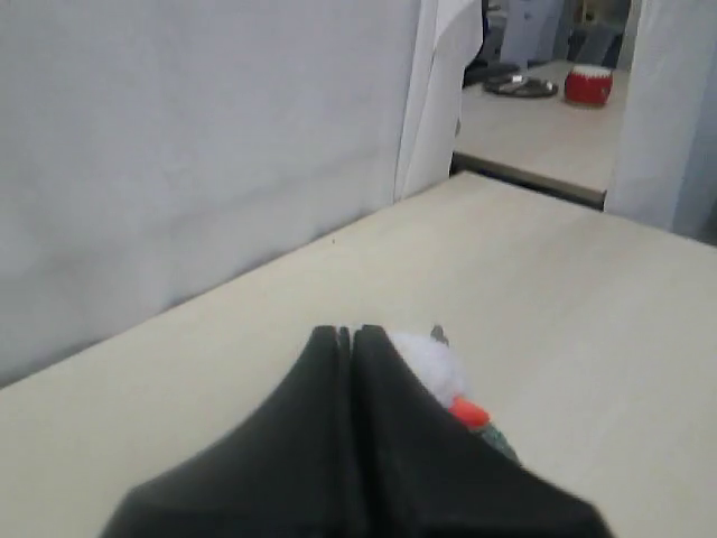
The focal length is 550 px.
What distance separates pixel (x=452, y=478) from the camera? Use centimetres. ~6.2 centimetres
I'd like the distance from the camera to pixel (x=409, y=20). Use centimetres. ~93.2 centimetres
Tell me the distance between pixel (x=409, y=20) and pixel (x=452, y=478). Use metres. ~0.960 metres
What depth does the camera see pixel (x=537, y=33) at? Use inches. ~132.3 inches
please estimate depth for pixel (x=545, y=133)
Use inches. ~59.4 inches
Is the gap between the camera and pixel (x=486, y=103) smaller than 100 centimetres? no
